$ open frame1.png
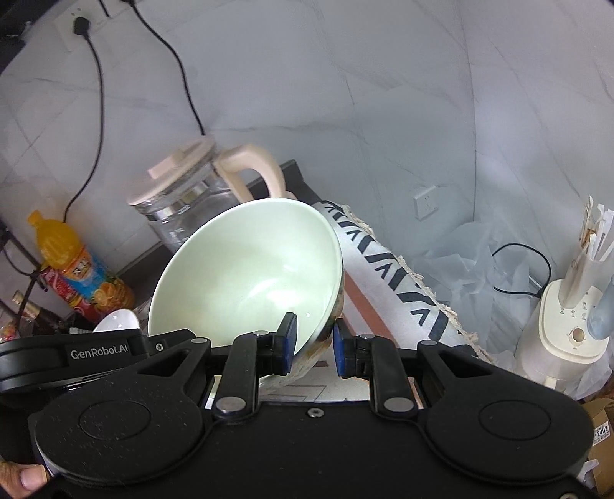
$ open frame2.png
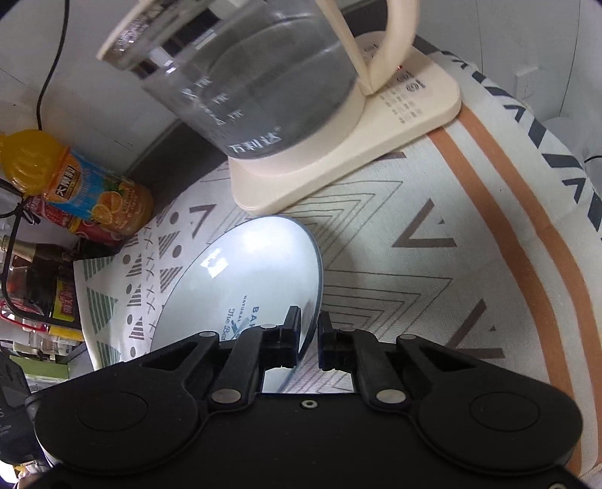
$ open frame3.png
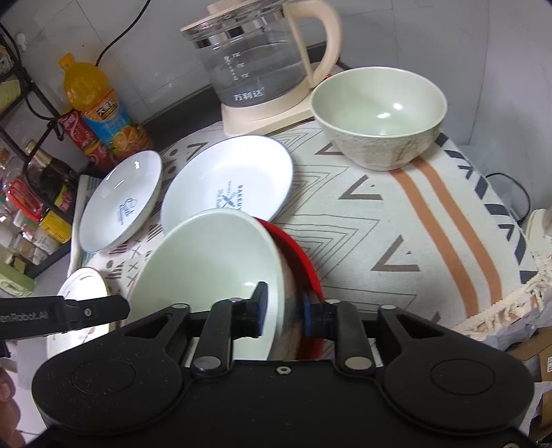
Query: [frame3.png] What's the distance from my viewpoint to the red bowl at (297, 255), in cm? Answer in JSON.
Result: {"answer_cm": 14.5}
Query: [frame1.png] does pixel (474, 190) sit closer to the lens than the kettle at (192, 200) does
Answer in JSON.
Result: {"answer": false}
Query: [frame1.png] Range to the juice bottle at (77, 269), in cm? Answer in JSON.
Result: {"answer_cm": 37.7}
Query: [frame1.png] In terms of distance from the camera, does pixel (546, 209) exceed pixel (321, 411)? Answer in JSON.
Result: {"answer": true}
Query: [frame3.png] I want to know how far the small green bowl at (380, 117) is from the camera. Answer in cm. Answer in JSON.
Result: {"answer_cm": 29.7}
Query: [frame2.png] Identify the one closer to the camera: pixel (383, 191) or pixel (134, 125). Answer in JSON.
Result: {"answer": "pixel (383, 191)"}
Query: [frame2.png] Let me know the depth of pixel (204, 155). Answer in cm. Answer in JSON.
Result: {"answer_cm": 32.1}
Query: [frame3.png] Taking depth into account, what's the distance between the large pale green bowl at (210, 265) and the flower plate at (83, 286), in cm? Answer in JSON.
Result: {"answer_cm": 28.0}
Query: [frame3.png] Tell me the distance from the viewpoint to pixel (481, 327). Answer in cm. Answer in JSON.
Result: {"answer_cm": 17.2}
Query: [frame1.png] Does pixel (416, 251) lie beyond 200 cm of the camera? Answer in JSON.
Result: {"answer": false}
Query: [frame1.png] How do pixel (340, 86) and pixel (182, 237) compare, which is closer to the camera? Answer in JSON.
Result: {"answer": "pixel (182, 237)"}
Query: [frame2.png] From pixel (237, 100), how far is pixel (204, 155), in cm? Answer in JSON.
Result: {"answer_cm": 19.9}
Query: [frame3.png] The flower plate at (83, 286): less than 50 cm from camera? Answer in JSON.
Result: {"answer": true}
